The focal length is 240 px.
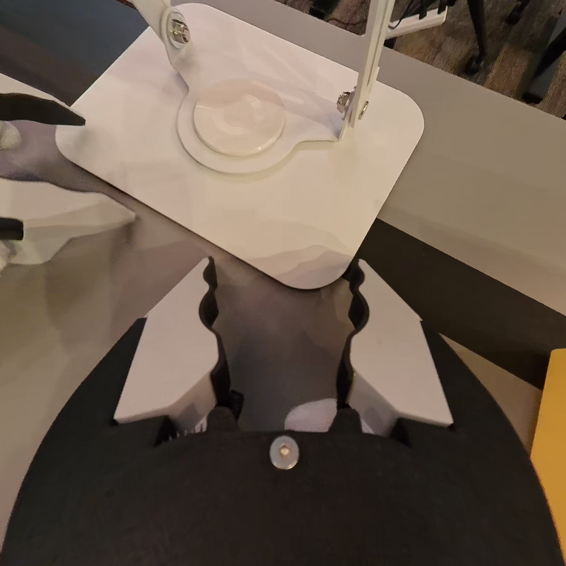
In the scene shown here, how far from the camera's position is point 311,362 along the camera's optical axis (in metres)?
0.141

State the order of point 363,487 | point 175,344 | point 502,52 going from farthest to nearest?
point 502,52 > point 175,344 > point 363,487

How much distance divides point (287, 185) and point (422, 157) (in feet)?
0.322

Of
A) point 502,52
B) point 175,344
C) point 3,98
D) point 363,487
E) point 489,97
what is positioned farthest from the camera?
point 502,52

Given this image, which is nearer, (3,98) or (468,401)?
(468,401)

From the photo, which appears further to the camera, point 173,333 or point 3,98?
point 3,98

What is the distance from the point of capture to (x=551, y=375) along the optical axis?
0.130 meters

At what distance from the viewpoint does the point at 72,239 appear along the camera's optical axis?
0.524ft

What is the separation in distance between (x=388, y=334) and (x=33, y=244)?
187 mm

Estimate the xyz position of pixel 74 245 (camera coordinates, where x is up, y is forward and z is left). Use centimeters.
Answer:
(2.5, 15.9, 13.4)

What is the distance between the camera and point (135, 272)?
6.08 inches

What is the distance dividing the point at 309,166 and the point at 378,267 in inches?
3.24

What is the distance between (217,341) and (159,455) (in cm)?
3.4

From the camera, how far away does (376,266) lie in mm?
154

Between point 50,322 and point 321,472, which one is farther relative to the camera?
point 50,322

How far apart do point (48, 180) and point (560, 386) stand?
1.081 feet

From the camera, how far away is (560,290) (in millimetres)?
148

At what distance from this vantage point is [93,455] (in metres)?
0.052

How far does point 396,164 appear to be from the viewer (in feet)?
0.546

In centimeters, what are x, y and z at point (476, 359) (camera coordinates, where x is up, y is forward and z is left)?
(-4.3, 14.0, -11.2)

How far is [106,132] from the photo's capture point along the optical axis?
6.79 inches

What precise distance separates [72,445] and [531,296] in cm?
22.1

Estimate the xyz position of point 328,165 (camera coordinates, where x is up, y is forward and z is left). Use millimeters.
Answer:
(80, 166, -31)
